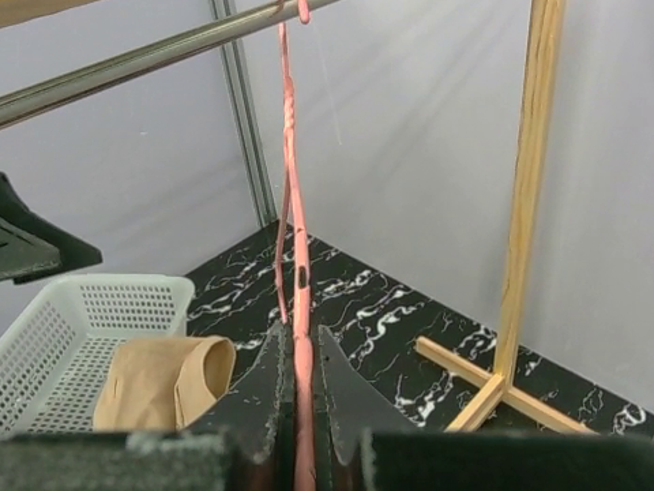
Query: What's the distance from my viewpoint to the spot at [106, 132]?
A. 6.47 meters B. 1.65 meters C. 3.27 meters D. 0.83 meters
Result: D
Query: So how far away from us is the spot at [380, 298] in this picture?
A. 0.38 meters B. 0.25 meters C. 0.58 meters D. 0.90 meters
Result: D
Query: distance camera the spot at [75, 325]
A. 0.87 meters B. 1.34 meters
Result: A
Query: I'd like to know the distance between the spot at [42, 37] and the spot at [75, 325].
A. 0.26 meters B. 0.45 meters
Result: B
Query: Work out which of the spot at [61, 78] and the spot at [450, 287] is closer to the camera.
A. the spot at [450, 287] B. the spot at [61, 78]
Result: B
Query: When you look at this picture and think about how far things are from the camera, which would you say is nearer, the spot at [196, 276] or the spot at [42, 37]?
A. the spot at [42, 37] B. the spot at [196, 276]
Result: A
